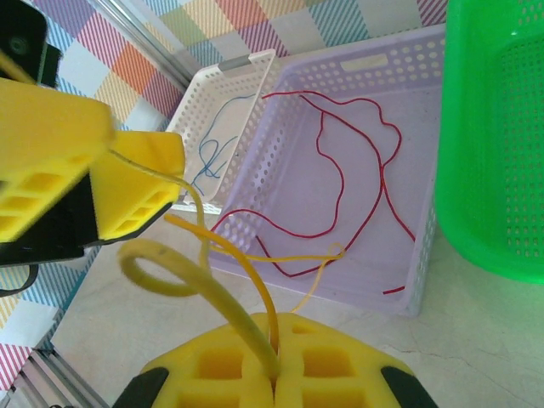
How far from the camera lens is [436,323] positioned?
1.069 ft

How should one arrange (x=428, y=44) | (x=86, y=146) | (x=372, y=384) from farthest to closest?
(x=428, y=44)
(x=86, y=146)
(x=372, y=384)

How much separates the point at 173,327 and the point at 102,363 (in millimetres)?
167

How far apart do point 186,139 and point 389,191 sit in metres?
0.42

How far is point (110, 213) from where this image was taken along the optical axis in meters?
0.16

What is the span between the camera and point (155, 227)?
657 mm

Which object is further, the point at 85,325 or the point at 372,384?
the point at 85,325

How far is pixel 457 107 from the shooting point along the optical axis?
1.030 ft

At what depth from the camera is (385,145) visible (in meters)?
0.45

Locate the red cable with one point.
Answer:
(341, 192)

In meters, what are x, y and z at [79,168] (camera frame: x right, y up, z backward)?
(-0.062, 0.012, -0.110)

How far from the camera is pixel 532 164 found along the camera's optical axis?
1.113 ft

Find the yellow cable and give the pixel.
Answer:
(266, 298)

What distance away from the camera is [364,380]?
0.197 feet

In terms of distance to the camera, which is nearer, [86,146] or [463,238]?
[86,146]

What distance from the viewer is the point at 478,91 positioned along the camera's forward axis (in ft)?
1.18

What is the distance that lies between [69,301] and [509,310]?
81.0 centimetres

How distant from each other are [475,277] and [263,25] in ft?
1.90

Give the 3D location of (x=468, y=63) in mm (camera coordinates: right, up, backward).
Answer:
(209, 148, -344)
